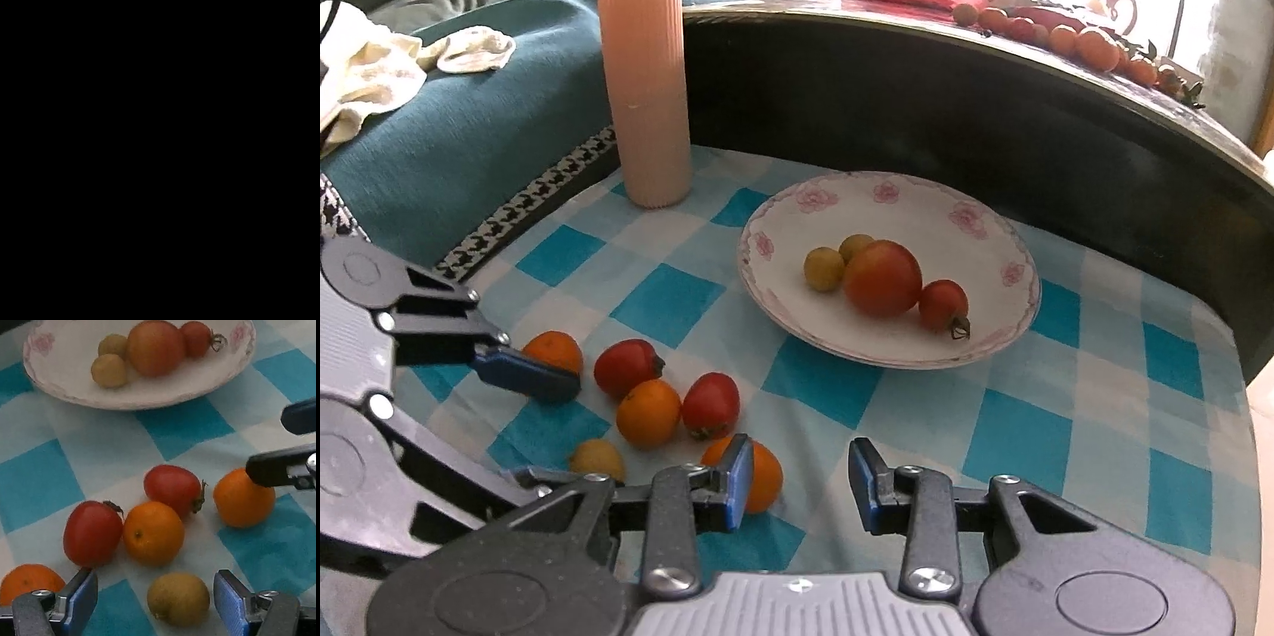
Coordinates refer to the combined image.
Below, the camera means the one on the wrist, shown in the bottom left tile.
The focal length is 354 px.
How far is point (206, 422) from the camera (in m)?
0.24
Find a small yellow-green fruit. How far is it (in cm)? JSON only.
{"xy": [179, 598], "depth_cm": 15.8}
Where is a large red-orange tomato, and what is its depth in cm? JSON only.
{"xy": [154, 348], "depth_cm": 23.0}
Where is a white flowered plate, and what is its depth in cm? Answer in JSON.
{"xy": [60, 333], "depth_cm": 27.6}
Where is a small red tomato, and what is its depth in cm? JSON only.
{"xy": [197, 339], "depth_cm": 25.0}
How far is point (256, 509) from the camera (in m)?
0.18
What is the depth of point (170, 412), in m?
0.24
